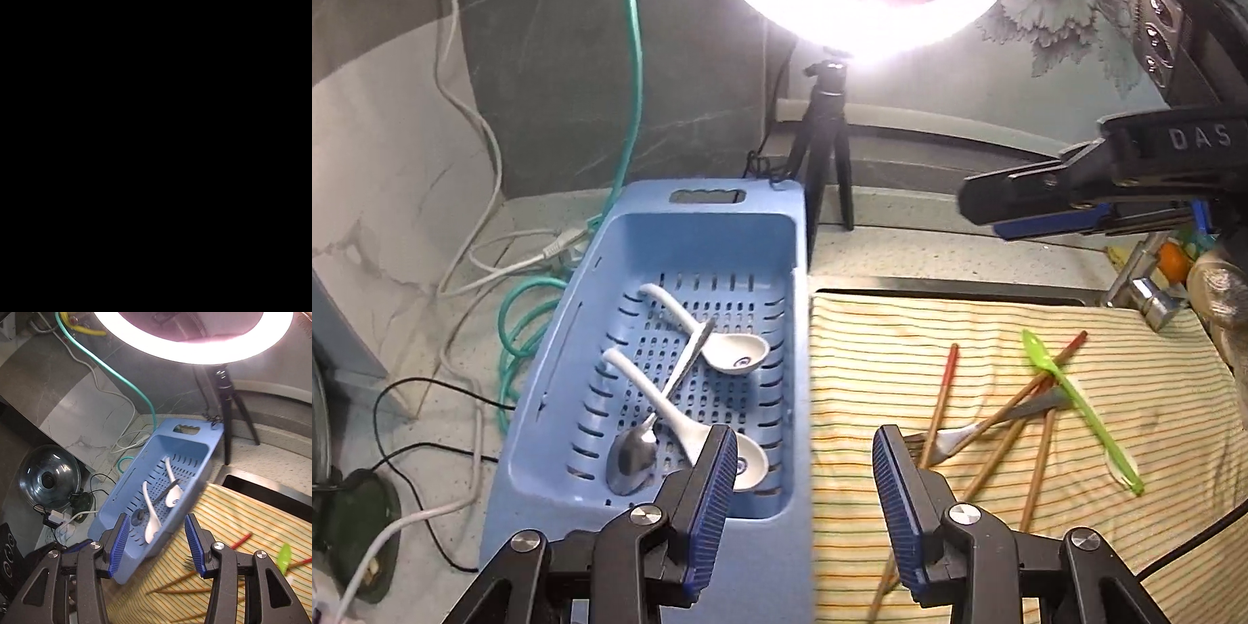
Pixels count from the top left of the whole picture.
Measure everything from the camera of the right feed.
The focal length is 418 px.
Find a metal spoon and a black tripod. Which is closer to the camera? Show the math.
Metal spoon: at (632, 461), depth: about 27.1 cm
Black tripod: at (827, 149), depth: about 36.3 cm
Depths: 27.1 < 36.3
Closer to the camera: metal spoon
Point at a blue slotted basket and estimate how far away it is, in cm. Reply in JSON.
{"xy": [757, 567], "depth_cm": 17.2}
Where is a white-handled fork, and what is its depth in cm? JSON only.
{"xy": [949, 440], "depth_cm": 27.2}
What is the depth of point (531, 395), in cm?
21.9
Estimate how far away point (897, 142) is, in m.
0.483
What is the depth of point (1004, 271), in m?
0.467
